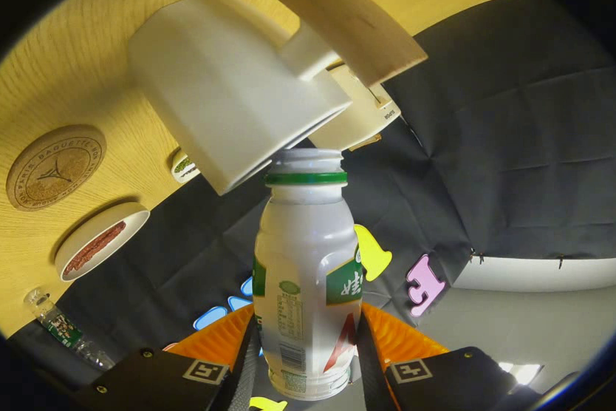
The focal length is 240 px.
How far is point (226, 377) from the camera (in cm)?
6.1
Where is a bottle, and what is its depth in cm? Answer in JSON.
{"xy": [307, 259], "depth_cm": 9.3}
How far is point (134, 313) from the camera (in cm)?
54.4
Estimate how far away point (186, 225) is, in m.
0.654
